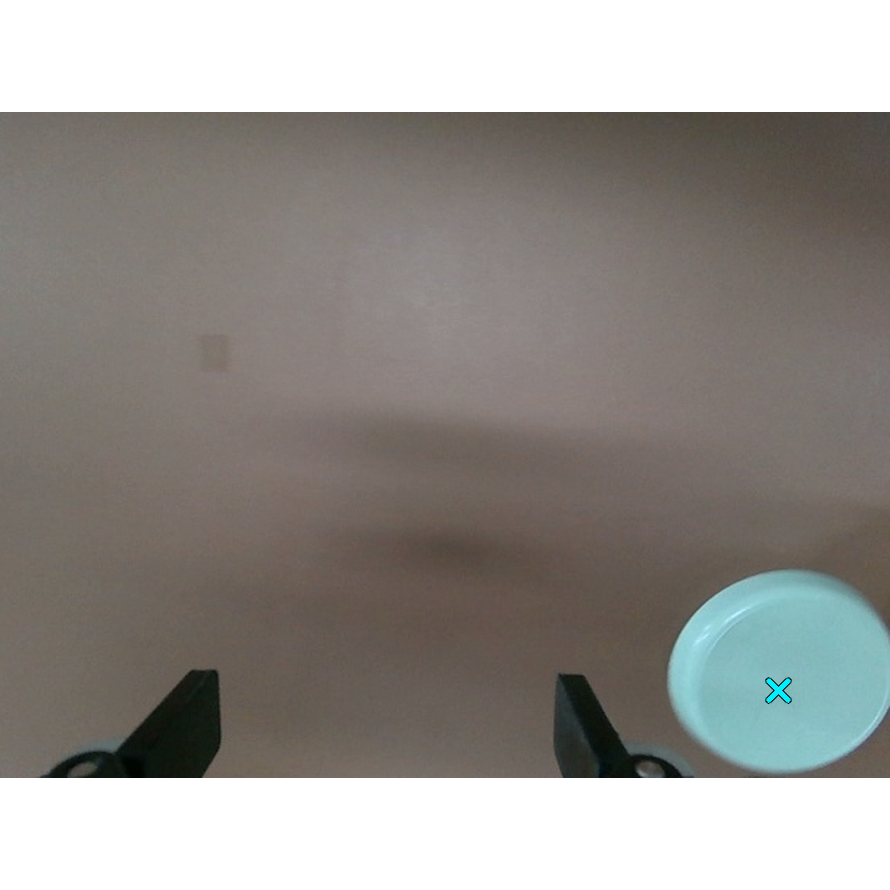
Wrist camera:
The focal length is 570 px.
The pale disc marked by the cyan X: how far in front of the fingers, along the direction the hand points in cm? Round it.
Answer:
roughly 29 centimetres
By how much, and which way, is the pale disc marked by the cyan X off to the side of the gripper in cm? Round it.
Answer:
30 centimetres right
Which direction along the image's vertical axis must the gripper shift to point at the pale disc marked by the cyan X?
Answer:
down
